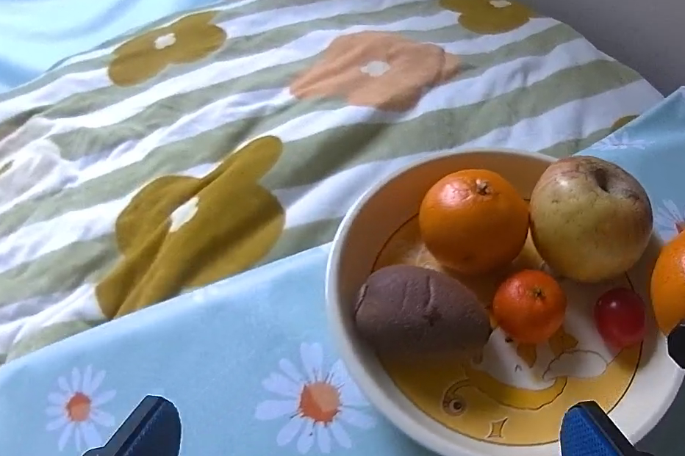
[request] If something struck the bowl at x=492, y=411 on its right as seen in the photo, would the bowl at x=492, y=411 move toward the edge or the middle of the frame?
[reply] the middle
[request] If you trim the photo inward from its left edge, which gets cut off first, the orange at x=475, y=219 or the cherry tomato at x=618, y=311?
[reply] the orange
[request] Hooking the orange at x=475, y=219 and towing it rightward across the picture would take it which way, away from the centre or toward the centre?
[reply] away from the centre
[request] If the robot collected items in top-down order as shown in the photo, which of the orange at x=475, y=219 or the cherry tomato at x=618, y=311 would be collected later?
[reply] the cherry tomato
